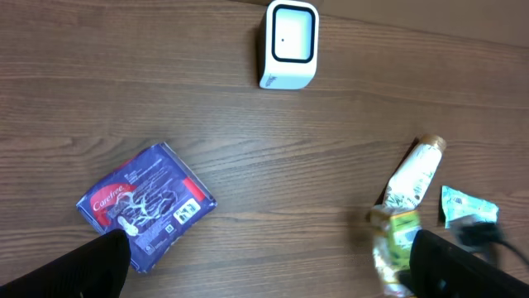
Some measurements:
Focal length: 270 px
How far sideways must you move the gripper to be aligned with the small white scanner? -> right: 3.3 centimetres
Would moving the gripper 49 centimetres in its pointing direction leave it still before the small white scanner? -> no
